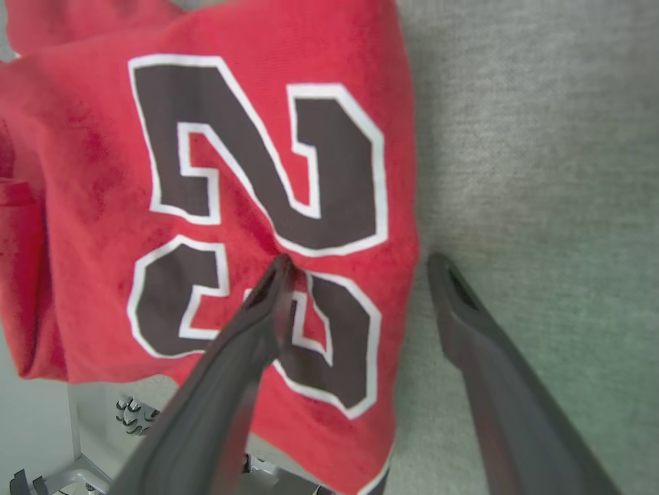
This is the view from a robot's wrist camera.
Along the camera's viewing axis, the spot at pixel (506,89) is 8.0cm out.
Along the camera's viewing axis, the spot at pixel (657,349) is 7.5cm out.
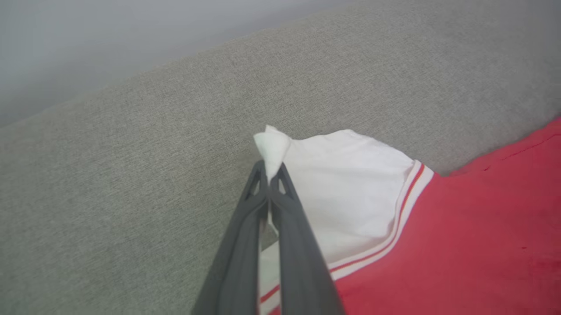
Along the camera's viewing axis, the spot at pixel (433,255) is 17.0cm out.
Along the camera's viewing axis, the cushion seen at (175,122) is 19.1cm out.
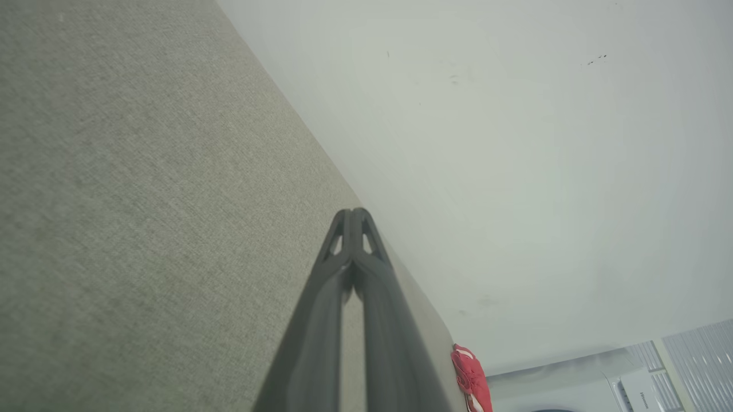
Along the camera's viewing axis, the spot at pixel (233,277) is 18.8cm out.
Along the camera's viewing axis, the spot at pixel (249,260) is 20.5cm out.
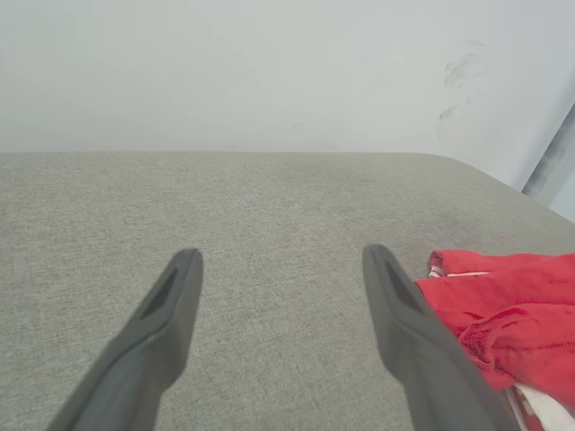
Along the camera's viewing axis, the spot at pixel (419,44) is 73.3cm out.
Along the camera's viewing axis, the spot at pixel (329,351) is 23.3cm out.
